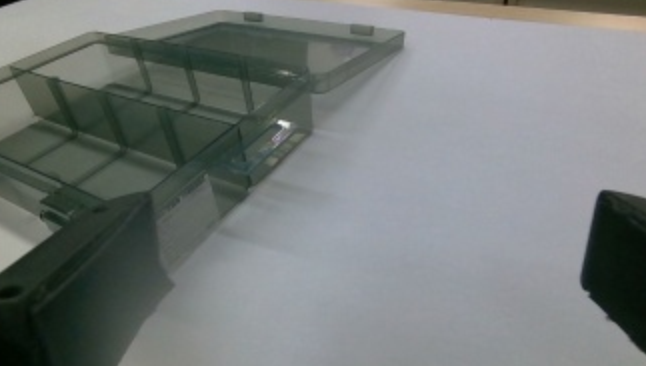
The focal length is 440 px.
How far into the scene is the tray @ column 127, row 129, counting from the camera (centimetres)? 25.1 centimetres
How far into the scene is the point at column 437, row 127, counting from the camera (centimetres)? 25.7 centimetres
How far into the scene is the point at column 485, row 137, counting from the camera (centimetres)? 24.4 centimetres
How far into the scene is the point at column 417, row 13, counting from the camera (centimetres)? 41.1 centimetres
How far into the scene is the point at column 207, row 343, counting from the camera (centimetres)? 16.1 centimetres
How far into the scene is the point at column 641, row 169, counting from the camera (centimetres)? 21.0 centimetres
